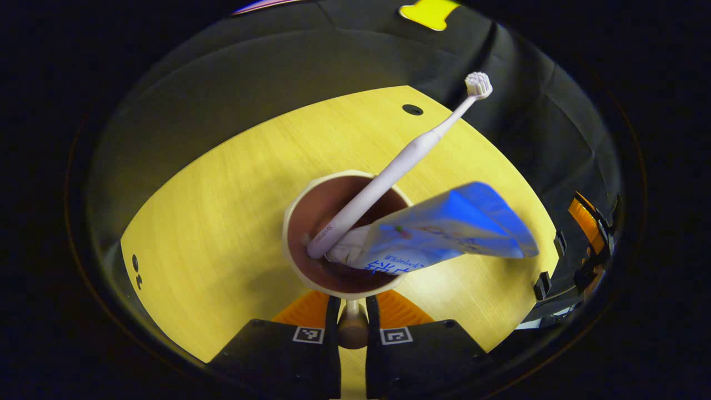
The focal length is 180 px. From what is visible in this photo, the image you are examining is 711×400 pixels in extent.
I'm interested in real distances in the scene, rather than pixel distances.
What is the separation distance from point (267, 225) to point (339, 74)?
0.343 metres

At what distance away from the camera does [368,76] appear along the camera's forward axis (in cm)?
30.8

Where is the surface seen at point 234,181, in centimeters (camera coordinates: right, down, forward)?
(-19.9, -4.4, 24.6)

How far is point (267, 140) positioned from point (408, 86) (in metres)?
0.451

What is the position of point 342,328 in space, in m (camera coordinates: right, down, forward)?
(-0.007, 0.077, 0.075)

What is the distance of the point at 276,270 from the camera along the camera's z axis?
19.9 cm

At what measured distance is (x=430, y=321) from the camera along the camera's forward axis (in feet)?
0.228

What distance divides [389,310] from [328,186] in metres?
0.092

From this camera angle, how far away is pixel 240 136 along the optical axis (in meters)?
0.286

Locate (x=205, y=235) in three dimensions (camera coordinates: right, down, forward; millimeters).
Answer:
(-232, 55, 203)

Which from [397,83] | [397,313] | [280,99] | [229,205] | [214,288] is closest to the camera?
[397,313]

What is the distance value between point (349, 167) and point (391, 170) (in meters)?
0.187

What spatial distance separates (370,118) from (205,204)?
1.196ft

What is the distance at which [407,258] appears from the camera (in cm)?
7.2

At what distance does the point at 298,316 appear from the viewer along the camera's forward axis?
78 mm

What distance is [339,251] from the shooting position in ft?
0.333

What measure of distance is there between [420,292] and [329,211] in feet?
0.586

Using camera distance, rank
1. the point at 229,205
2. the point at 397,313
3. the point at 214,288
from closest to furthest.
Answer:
the point at 397,313 → the point at 214,288 → the point at 229,205

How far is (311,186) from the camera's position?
0.329 ft

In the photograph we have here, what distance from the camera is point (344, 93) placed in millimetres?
348

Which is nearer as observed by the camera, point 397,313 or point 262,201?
point 397,313
